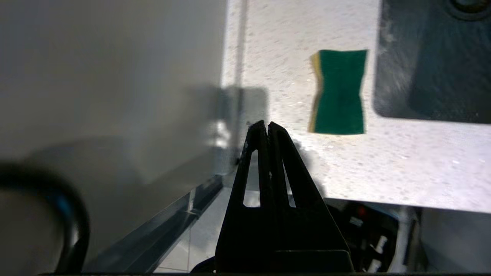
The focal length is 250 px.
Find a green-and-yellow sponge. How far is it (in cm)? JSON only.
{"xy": [338, 92], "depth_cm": 28.1}
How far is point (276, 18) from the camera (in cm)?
29.4
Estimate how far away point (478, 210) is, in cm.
27.2
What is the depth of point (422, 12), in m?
0.48
